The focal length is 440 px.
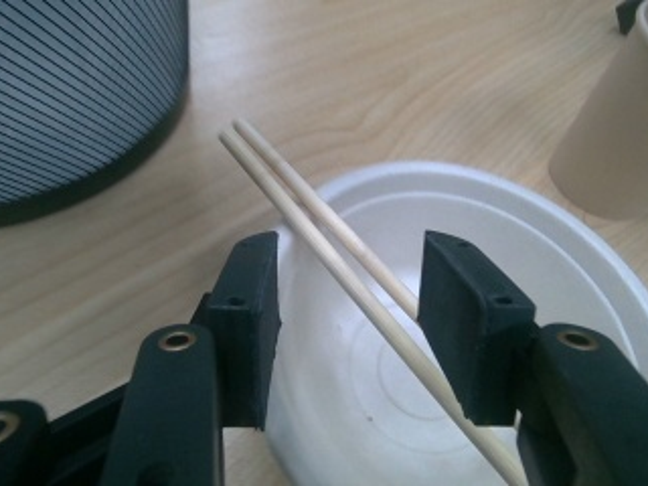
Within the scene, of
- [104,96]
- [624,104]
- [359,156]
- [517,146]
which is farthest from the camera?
[517,146]

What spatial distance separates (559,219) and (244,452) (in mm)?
141

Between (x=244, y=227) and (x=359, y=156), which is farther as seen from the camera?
(x=359, y=156)

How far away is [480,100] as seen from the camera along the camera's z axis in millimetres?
272

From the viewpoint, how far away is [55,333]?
0.157m

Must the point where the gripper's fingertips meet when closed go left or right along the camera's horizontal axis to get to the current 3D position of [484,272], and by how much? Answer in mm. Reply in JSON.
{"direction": "right", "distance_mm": 26}

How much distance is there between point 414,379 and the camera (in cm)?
16.5

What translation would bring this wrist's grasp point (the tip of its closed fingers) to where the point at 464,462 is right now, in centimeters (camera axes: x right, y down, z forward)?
(4.1, 6.5, 3.3)

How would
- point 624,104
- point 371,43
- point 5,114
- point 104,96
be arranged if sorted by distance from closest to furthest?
point 5,114
point 104,96
point 624,104
point 371,43

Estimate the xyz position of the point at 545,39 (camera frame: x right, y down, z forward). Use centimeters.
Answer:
(16.1, -14.8, 32.4)

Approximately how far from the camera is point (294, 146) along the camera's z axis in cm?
22.6

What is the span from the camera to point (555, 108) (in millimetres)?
279

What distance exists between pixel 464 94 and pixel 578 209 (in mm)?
96

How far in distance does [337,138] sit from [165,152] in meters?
0.088

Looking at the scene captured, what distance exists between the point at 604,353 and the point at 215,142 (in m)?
0.192

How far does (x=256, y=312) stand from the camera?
74 mm

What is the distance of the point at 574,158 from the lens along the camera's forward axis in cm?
22.4

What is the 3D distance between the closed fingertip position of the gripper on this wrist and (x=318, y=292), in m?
0.052

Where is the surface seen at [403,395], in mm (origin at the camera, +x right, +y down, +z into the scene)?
(29, 56, 161)

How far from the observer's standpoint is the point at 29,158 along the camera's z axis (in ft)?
0.515

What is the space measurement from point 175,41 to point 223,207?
0.077 m

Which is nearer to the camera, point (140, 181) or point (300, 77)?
point (140, 181)

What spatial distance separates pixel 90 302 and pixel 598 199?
0.239 m

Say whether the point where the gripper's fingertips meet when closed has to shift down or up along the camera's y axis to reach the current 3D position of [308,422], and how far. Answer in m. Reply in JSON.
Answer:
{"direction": "down", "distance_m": 0.040}

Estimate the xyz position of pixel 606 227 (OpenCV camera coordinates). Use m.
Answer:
(0.144, -0.008, 0.229)

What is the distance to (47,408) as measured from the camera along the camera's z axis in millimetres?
143

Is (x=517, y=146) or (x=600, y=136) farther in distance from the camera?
(x=517, y=146)
